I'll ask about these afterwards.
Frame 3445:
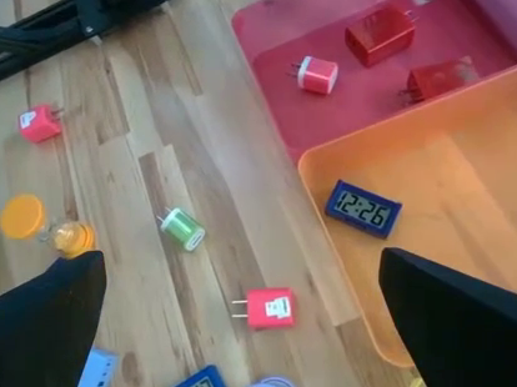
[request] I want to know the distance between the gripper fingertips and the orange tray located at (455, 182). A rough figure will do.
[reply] I'd put it at 14 inches.
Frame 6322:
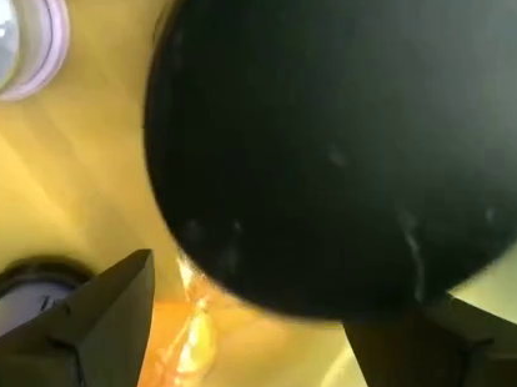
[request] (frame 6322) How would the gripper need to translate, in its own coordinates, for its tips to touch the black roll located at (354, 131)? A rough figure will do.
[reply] Looks like 0 inches to the right, 2 inches up and 2 inches back.
